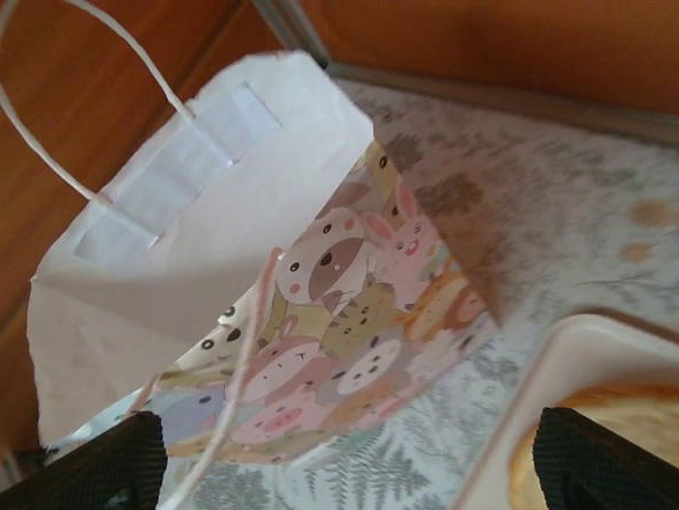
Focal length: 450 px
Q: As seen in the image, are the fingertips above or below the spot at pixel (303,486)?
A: Above.
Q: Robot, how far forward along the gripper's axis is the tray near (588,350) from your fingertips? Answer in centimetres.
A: 22.2 centimetres.
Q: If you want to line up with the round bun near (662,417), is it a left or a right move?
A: Right.
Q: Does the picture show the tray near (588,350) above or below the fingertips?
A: Above.
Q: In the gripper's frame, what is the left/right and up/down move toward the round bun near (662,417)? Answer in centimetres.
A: Right by 19.5 centimetres and down by 12.6 centimetres.
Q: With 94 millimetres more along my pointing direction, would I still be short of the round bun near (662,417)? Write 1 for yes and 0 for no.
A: 1
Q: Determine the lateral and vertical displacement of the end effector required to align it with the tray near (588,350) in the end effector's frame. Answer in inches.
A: Right by 7.6 inches and down by 5.4 inches.
